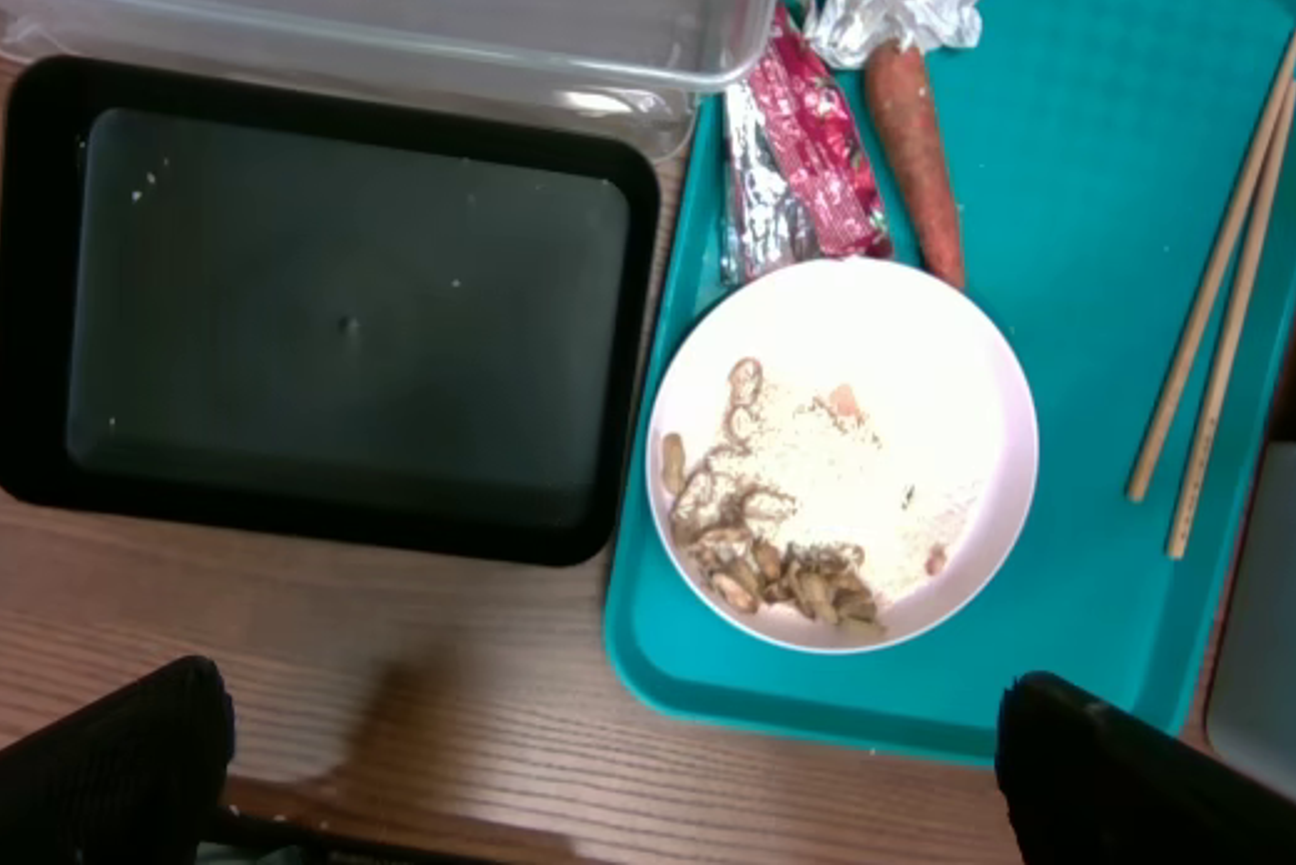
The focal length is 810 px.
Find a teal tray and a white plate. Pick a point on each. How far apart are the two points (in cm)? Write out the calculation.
Teal tray: at (1100, 105), depth: about 38.9 cm
White plate: at (856, 320), depth: about 38.2 cm
Offset across the image: about 16.1 cm
Depth offset = 38.9 - 38.2 = 0.7 cm
Straight-line distance = sqrt(offset across the image^2 + depth offset^2) = sqrt(16.1^2 + 0.7^2) = 16.1 cm
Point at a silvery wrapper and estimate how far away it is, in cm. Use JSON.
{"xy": [905, 6], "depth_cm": 34.9}
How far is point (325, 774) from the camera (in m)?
0.40
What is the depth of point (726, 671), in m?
0.41
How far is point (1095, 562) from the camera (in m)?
0.41
